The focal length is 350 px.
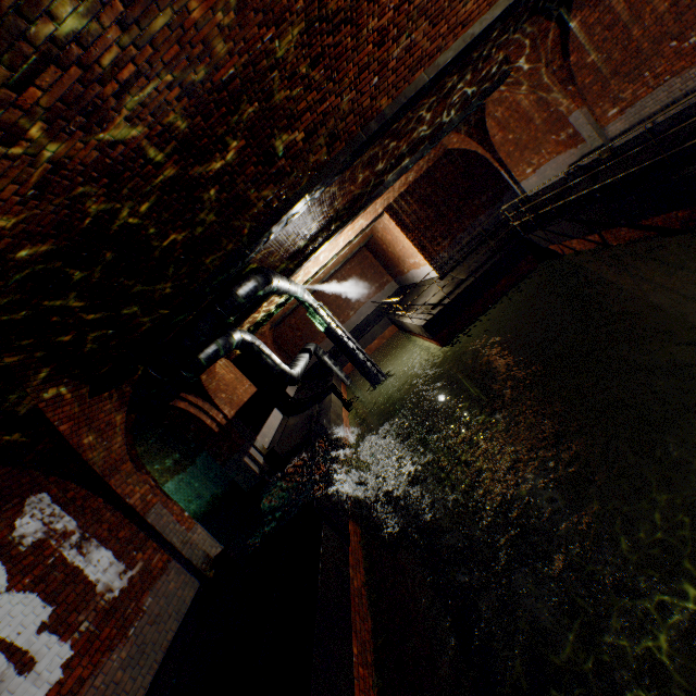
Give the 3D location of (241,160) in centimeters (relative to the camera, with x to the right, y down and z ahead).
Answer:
(-124, -219, 407)

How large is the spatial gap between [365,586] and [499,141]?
15788mm

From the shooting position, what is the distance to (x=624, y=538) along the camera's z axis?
7.71m

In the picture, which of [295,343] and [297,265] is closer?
[297,265]

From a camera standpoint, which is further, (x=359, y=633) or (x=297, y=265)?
(x=297, y=265)

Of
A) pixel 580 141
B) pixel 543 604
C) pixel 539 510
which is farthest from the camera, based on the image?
pixel 580 141

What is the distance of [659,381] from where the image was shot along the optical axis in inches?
390

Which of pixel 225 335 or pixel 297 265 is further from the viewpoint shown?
pixel 297 265

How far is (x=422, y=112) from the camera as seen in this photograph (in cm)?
831

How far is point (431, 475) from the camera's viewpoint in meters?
13.9

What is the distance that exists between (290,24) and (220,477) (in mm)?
11368

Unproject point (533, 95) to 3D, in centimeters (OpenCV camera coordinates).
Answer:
(567, -774, 1065)

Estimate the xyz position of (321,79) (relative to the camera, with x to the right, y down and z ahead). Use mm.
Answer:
(-301, -3032, 3936)

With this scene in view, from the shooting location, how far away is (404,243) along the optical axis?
52.6ft

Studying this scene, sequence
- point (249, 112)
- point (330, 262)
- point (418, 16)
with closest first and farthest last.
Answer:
point (249, 112) < point (418, 16) < point (330, 262)

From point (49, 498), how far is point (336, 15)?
23.6 feet

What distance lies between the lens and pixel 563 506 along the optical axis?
941 centimetres

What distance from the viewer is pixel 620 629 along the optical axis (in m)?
6.45

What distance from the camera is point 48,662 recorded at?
3.94m

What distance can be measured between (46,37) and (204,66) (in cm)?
129

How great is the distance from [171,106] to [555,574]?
35.4 ft

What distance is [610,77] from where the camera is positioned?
29.5ft

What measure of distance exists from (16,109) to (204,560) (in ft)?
22.8
